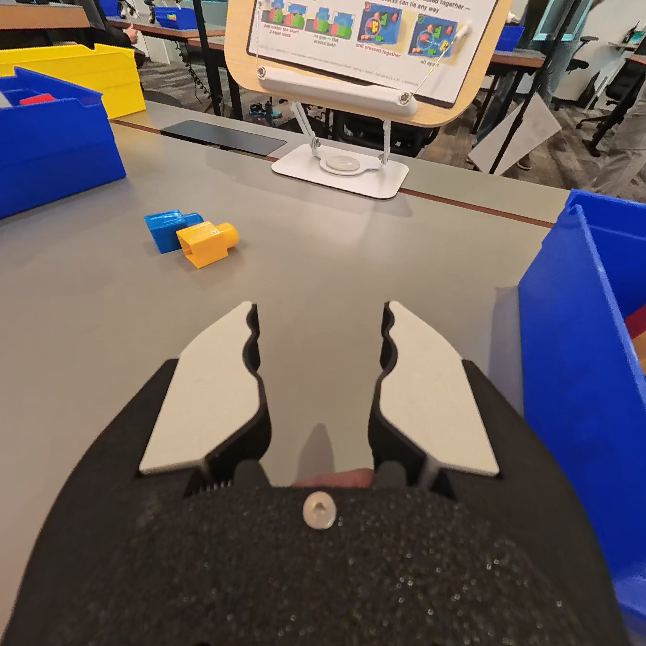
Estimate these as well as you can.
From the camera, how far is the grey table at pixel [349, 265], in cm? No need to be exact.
roughly 32 centimeters

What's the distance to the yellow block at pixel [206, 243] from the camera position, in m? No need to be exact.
roughly 0.29 meters

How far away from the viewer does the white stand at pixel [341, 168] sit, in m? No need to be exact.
roughly 0.48 meters

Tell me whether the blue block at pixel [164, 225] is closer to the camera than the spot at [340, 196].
yep

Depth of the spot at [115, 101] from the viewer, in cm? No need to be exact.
roughly 59 centimeters

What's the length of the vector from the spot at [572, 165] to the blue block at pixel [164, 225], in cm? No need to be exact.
roughly 394 centimeters

